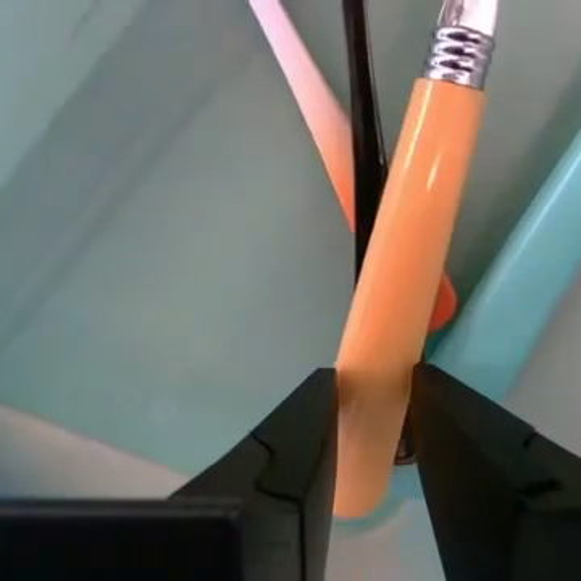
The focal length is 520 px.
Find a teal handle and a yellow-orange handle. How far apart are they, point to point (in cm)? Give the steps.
Teal handle: at (481, 354), depth ≈ 11.3 cm
Yellow-orange handle: at (392, 304), depth ≈ 9.9 cm
Offset in the image plane ≈ 2.4 cm
Depth offset = 11.3 - 9.9 = 1.4 cm
Distance = √(offset in the image plane² + depth offset²) = √(2.4² + 1.4²) = 2.8 cm
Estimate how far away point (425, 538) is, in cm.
15.9
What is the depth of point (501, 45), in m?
0.105
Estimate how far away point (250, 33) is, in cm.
10.5
